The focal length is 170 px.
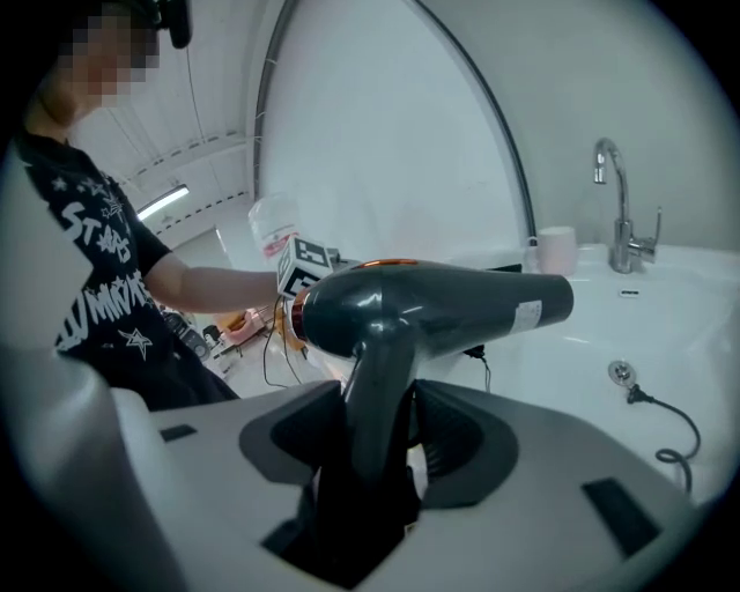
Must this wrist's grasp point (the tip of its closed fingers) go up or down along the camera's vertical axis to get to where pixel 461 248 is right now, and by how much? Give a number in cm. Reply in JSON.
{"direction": "up", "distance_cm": 20.1}

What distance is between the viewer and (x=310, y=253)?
9.46 inches

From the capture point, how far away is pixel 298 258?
0.216m

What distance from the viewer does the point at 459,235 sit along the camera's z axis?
0.508 meters

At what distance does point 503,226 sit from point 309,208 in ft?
4.293

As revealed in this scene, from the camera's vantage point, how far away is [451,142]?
37.8 centimetres

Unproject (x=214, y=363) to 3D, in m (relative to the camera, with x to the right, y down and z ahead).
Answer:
(-2.636, 1.172, 2.212)

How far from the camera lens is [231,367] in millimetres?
2322

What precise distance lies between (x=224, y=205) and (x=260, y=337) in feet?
8.801

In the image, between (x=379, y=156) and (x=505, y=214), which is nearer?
(x=505, y=214)

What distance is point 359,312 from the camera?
0.352ft

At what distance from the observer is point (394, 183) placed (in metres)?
0.599

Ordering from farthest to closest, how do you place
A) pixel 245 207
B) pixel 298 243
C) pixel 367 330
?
pixel 245 207
pixel 298 243
pixel 367 330

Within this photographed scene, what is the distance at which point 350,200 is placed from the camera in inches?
32.88

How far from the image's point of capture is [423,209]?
0.563 metres

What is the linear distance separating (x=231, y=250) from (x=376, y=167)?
354.8cm

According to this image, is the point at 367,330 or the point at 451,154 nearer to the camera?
the point at 367,330

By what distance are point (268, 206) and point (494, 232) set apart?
0.897 m

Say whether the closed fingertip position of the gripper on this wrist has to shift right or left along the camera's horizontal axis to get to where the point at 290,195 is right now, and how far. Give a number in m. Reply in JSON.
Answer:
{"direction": "left", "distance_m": 0.388}

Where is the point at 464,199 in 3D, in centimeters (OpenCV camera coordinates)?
(27.0, -27.7, 44.2)

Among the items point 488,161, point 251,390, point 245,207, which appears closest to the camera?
point 488,161

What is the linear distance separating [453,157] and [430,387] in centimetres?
57.6

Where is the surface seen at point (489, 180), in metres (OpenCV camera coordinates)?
(0.309, -0.297, 0.361)

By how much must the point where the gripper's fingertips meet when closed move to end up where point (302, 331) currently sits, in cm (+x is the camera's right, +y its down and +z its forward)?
(-4.3, -2.6, 1.2)

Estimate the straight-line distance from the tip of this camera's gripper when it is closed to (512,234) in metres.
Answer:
0.517

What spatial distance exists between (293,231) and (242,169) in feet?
9.157

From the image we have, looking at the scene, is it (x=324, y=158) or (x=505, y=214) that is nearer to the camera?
(x=505, y=214)
